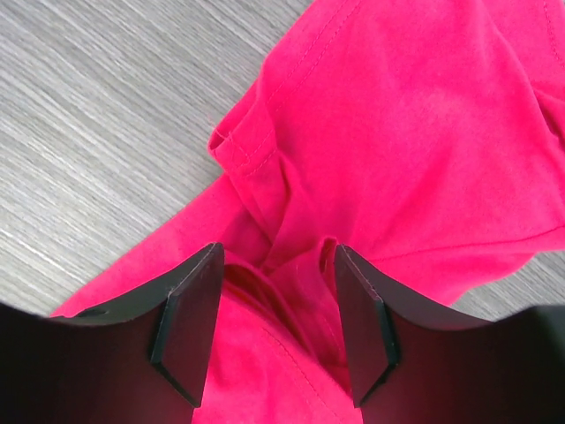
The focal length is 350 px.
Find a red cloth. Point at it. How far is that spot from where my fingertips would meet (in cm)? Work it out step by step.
Where the fingertips would meet: at (277, 253), depth: about 14.9 cm
Red cloth: at (395, 132), depth: about 17.8 cm
Forward = object depth - fingertip depth = 17.8 - 14.9 = 2.9 cm
Right of the fingertips: about 6.0 cm
Down from the fingertips: about -5.9 cm
Total distance = sqrt(forward^2 + right^2 + down^2) = sqrt(2.9^2 + 6.0^2 + (-5.9)^2) = 8.9 cm
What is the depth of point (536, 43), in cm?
18.5
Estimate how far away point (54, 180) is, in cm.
18.1
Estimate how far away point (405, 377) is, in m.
0.066
